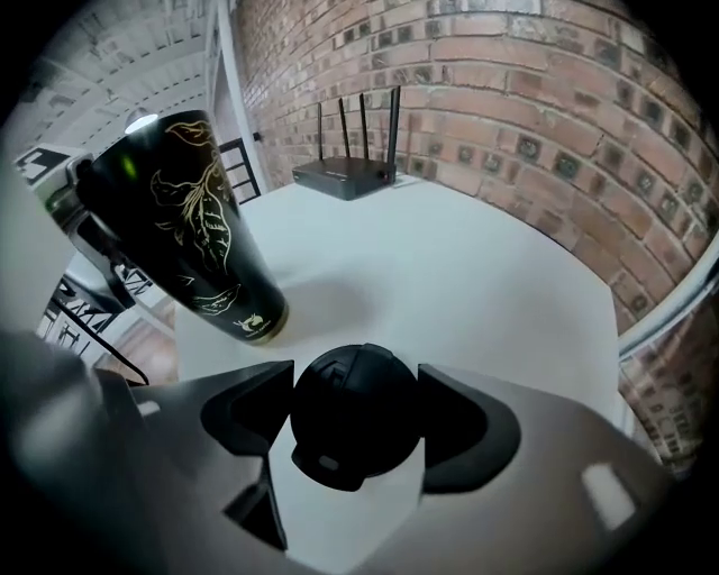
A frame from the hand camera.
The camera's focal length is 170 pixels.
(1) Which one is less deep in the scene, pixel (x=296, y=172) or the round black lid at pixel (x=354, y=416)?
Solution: round black lid at pixel (x=354, y=416)
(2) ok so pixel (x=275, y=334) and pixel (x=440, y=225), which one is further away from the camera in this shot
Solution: pixel (x=440, y=225)
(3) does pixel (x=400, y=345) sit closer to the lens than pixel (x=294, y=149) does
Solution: Yep
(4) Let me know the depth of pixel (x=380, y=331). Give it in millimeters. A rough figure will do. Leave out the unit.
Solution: 147
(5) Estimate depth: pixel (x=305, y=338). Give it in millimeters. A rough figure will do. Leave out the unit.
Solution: 144
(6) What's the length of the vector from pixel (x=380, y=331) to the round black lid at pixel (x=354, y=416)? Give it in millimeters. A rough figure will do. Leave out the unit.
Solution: 74
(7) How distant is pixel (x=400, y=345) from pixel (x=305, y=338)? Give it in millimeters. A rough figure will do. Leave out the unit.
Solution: 84
